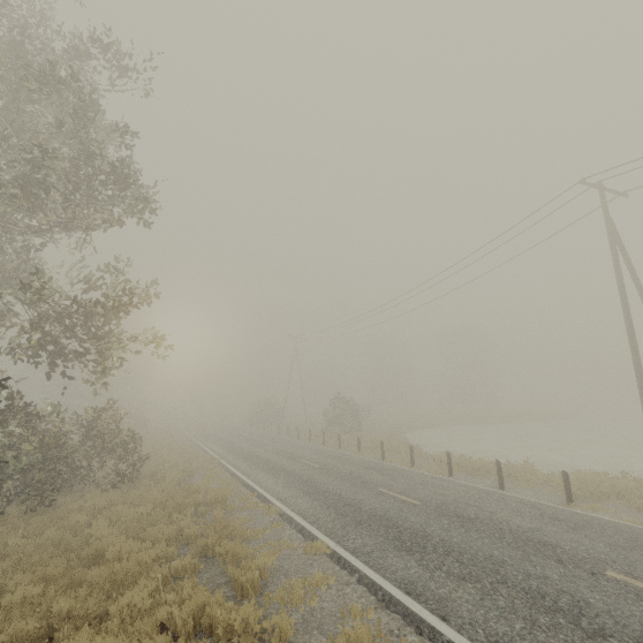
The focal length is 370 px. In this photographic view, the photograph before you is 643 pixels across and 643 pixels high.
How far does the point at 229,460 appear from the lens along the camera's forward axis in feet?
70.4

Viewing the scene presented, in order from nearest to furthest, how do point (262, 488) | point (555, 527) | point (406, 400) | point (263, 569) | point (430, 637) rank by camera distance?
point (430, 637) < point (263, 569) < point (555, 527) < point (262, 488) < point (406, 400)

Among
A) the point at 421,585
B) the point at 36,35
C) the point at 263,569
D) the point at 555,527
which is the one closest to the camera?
the point at 421,585

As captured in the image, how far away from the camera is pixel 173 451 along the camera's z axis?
985 inches

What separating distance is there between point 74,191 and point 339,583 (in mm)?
10527

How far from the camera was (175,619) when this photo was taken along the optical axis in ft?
20.2

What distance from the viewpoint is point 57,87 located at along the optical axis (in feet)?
26.8

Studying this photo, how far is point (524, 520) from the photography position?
33.0 ft

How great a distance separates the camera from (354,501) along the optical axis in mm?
12176

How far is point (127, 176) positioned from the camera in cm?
990

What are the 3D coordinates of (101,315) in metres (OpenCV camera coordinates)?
(-5.87, -0.17, 9.66)

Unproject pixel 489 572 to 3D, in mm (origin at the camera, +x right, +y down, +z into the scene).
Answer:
(3159, 4737, 7320)

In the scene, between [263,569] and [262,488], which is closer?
[263,569]

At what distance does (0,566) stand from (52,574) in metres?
1.95

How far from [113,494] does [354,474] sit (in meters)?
9.29

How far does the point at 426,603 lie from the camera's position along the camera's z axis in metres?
6.47

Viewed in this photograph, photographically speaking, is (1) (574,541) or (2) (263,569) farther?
(1) (574,541)

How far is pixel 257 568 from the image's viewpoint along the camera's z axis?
309 inches

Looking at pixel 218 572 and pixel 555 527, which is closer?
pixel 218 572

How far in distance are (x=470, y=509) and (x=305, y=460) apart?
10.6 metres

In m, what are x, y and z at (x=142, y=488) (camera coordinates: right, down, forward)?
(-7.33, 6.77, 15.14)
